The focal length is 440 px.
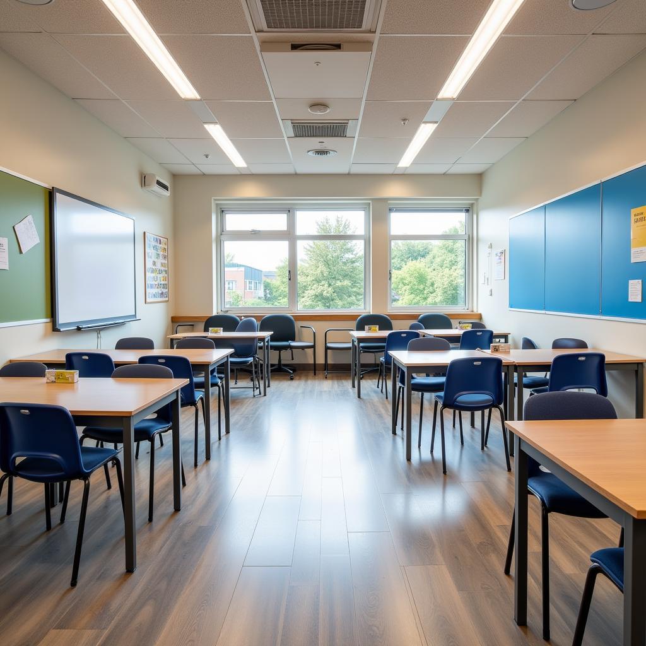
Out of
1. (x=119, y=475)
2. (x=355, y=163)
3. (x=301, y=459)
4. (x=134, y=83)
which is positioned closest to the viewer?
(x=119, y=475)

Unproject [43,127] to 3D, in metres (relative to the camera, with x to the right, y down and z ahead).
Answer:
(-2.51, -1.75, 3.94)

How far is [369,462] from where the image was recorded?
3.33 meters

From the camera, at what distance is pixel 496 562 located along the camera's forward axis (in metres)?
2.05

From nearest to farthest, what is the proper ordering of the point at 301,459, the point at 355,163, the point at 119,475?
the point at 119,475, the point at 301,459, the point at 355,163

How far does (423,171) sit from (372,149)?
1.51 metres

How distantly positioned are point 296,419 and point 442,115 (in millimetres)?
3649

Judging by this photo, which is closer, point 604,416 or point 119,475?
point 604,416

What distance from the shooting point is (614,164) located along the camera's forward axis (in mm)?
3877

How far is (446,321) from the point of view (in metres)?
7.06

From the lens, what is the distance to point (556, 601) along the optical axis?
1785mm

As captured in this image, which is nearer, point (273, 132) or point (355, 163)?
point (273, 132)

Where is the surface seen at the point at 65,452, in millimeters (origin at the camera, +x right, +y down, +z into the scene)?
(-1117, 564, 1912)

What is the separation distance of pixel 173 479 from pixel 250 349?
11.2ft

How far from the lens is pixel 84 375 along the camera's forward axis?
11.5 feet

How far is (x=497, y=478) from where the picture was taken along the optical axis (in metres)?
3.02

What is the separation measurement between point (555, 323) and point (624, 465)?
3.97 m

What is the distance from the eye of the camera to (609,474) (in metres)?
1.25

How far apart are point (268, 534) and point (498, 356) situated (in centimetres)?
238

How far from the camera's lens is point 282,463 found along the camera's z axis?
3.31 metres

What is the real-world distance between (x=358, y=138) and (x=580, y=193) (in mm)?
2635

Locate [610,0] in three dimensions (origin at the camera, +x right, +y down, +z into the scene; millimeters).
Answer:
(1886, -2113, 2881)
